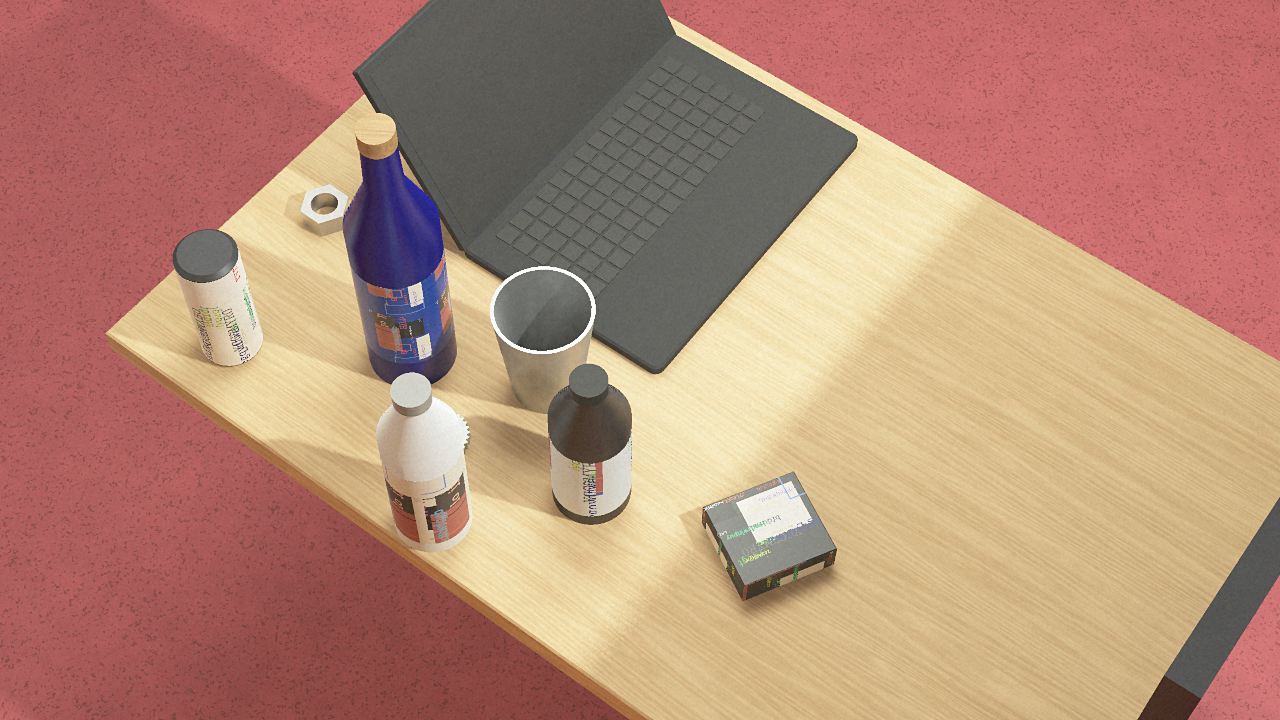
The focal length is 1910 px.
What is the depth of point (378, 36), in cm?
268.4
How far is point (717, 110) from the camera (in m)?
1.781
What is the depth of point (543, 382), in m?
1.562
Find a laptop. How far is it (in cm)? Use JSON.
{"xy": [600, 154], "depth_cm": 175.1}
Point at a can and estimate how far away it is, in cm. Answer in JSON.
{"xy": [218, 296], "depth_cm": 154.9}
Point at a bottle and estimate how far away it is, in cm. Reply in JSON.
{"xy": [590, 447], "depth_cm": 145.9}
